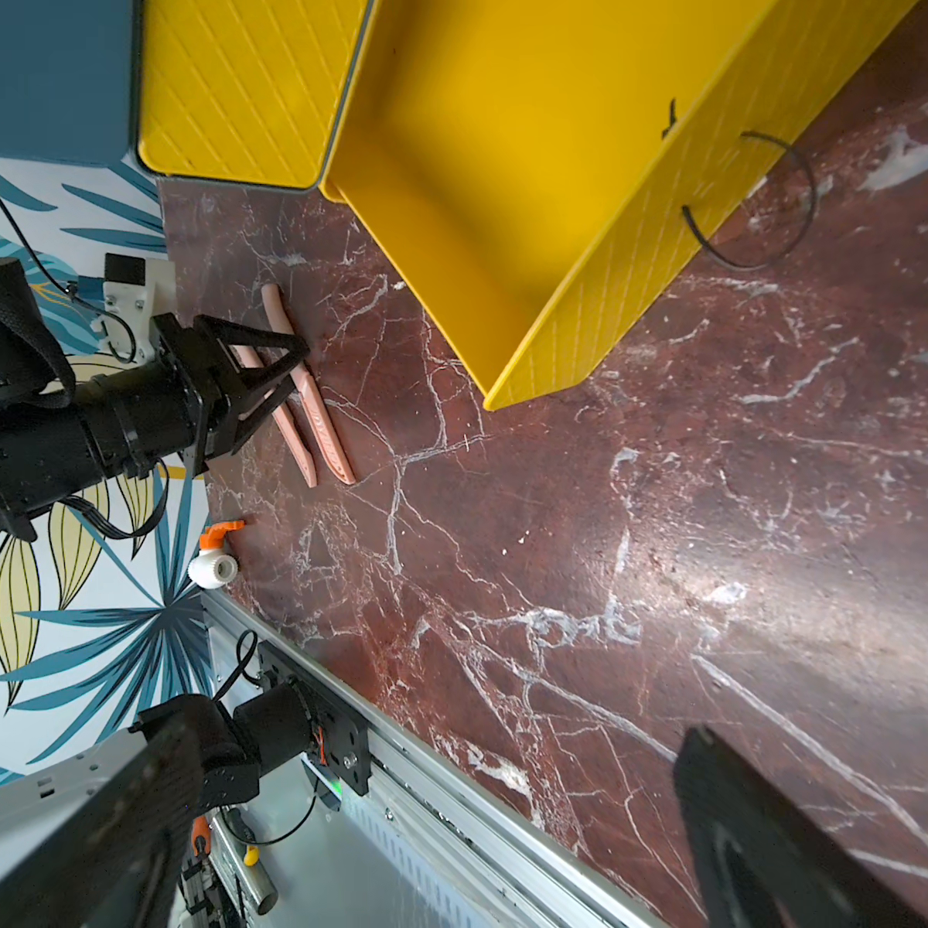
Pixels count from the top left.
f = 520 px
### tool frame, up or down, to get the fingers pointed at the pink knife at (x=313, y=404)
down

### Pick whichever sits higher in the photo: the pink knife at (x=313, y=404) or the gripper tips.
the pink knife at (x=313, y=404)

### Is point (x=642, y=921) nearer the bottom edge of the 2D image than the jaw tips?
yes

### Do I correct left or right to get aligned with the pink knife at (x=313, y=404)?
left

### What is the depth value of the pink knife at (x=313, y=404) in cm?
~40.1 cm

